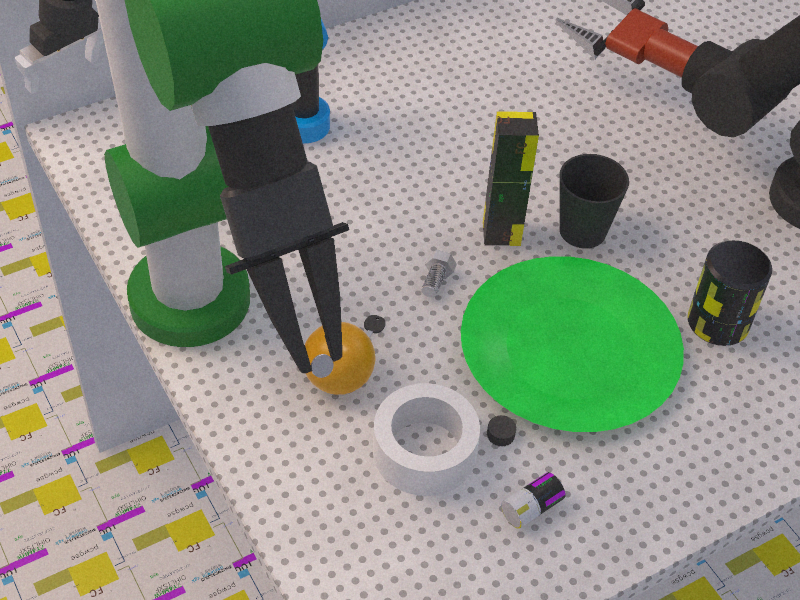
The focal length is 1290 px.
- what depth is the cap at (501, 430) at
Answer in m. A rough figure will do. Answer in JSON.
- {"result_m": 1.4}
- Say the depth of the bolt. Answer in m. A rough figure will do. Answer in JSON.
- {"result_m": 1.5}
